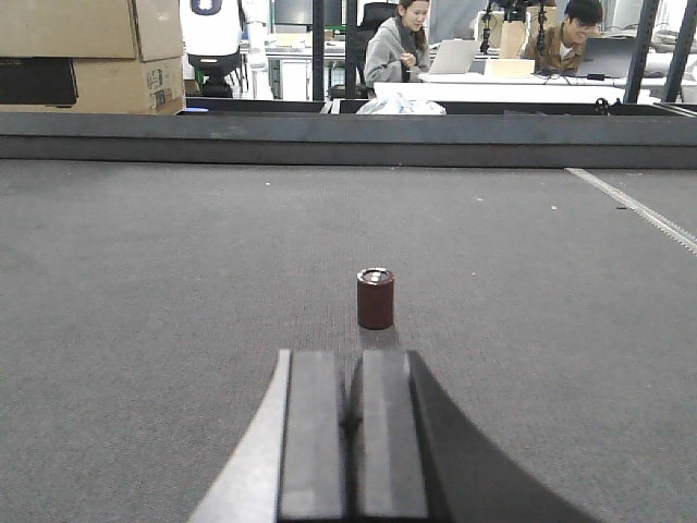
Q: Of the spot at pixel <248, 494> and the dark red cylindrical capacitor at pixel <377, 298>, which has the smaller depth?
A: the spot at pixel <248, 494>
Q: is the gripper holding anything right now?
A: No, it doesn't look like it's holding anything.
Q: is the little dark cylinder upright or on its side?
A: It's standing upright.
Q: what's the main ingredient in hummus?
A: chickpeas
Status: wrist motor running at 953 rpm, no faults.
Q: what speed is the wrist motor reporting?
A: 953 rpm
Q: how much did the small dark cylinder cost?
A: Can't tell its price from the photo.
